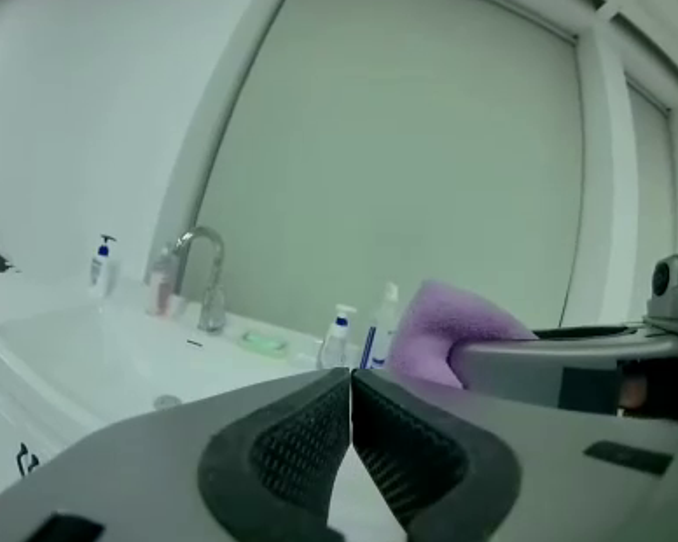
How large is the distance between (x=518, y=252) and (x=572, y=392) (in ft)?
3.454

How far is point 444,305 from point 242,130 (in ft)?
3.242

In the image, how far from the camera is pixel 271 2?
767 millimetres

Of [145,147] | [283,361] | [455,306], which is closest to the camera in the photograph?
[455,306]

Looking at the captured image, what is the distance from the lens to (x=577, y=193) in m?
0.906

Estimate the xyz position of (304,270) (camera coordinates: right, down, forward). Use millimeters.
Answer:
(-114, -2, 884)

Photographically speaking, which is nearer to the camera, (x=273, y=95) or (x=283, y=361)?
(x=283, y=361)

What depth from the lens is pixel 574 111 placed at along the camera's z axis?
877 mm

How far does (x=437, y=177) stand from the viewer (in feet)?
2.884

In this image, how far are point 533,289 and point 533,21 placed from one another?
4.669 ft

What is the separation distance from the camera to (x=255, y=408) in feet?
0.232

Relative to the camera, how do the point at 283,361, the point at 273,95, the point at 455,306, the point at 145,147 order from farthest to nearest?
the point at 273,95
the point at 145,147
the point at 283,361
the point at 455,306

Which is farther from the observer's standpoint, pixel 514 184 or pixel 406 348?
pixel 514 184

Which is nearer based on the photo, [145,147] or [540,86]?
[145,147]

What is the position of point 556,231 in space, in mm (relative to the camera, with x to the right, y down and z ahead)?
(922, -146, 915)

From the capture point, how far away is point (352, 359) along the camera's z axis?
64.7cm

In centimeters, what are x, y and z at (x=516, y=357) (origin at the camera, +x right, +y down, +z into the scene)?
(6.7, 3.5, 8.8)

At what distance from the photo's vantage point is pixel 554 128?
34.69 inches

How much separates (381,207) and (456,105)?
1.748 feet

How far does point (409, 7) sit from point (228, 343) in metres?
1.488

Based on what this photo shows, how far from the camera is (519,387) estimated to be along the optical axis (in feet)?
0.285

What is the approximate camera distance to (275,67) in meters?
0.838

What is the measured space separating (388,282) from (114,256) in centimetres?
86.2
